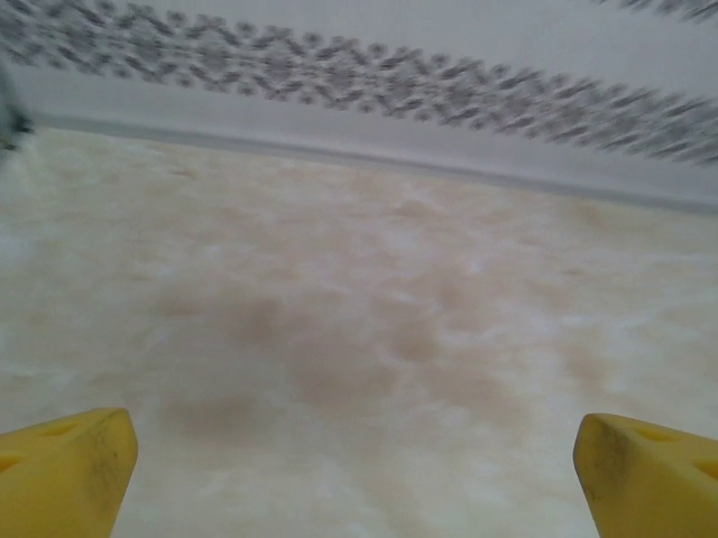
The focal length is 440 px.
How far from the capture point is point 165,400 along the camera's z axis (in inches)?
10.59

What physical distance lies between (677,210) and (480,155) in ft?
0.758

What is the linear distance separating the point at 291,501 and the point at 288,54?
0.370 metres

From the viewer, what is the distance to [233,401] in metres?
0.275

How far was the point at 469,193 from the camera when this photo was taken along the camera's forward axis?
0.450 meters

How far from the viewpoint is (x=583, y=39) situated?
39.4 centimetres

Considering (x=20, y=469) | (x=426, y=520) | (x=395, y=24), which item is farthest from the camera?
(x=395, y=24)

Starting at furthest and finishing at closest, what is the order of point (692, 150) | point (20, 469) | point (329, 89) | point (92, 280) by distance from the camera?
point (692, 150) > point (329, 89) > point (92, 280) > point (20, 469)

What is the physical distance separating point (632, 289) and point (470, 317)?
16.7 cm

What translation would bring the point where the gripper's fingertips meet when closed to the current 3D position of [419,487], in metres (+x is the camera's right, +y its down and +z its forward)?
(0.039, 0.092, 0.164)

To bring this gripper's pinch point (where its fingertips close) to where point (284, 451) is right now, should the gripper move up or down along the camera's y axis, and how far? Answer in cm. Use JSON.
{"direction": "down", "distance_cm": 7.1}

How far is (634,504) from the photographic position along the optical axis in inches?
3.01

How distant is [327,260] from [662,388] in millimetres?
275

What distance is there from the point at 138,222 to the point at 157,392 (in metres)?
0.155

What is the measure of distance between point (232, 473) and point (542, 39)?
16.86 inches

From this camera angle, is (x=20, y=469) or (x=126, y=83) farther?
(x=126, y=83)

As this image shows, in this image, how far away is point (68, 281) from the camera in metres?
0.313

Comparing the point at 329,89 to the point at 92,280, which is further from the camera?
the point at 329,89

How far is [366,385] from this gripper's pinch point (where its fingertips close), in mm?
206

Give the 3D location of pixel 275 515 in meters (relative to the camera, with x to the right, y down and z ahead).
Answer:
(-0.041, 0.132, 0.238)

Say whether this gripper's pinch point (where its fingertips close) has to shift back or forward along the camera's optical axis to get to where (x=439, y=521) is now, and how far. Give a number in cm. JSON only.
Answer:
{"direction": "forward", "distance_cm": 15.3}

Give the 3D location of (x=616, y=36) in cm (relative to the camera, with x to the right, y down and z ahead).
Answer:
(23.7, -21.2, 39.1)

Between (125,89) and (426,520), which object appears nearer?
(426,520)

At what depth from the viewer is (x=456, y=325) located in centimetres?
33.8

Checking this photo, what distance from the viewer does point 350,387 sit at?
0.961ft

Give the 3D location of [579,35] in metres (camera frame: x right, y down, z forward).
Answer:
(0.204, -0.213, 0.391)

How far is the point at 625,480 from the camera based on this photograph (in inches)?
3.11
